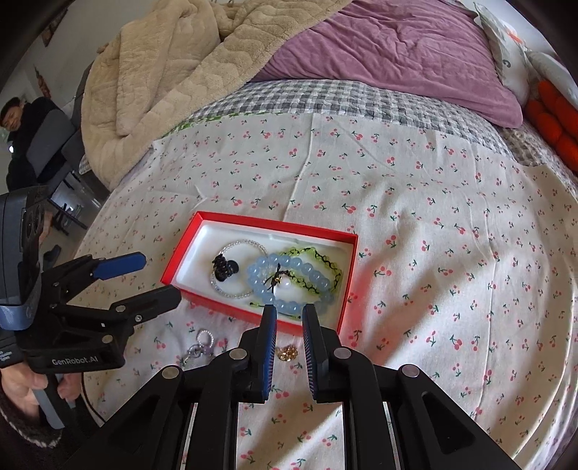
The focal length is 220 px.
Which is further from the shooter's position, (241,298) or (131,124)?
(131,124)

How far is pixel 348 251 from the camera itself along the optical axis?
0.660ft

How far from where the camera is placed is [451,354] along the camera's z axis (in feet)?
0.55

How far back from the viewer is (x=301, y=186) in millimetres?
292

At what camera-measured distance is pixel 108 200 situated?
18.56 inches

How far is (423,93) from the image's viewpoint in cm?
36.2

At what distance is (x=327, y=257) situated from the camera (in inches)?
8.07

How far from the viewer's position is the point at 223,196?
12.33 inches

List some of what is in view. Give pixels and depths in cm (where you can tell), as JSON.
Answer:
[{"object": "clear bead bracelet", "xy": [231, 291]}, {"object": "green-and-black bracelet", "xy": [318, 255]}, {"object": "blue bead bracelet", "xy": [289, 303]}, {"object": "person", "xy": [21, 137]}, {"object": "beige blanket", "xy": [173, 72]}, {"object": "red box", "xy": [345, 288], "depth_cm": 18.4}]

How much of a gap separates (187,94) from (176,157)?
23.0 centimetres

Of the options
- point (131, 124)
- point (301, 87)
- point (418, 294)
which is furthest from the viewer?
point (131, 124)

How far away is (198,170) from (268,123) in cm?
14.9

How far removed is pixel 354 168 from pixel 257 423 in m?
0.35

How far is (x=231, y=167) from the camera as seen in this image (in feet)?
1.07

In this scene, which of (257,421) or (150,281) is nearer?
(257,421)

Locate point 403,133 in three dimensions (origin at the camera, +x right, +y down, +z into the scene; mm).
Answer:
(183, -196, 288)

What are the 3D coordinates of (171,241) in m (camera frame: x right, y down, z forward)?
(-0.167, -0.018, 0.284)

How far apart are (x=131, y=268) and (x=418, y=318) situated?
0.28 m
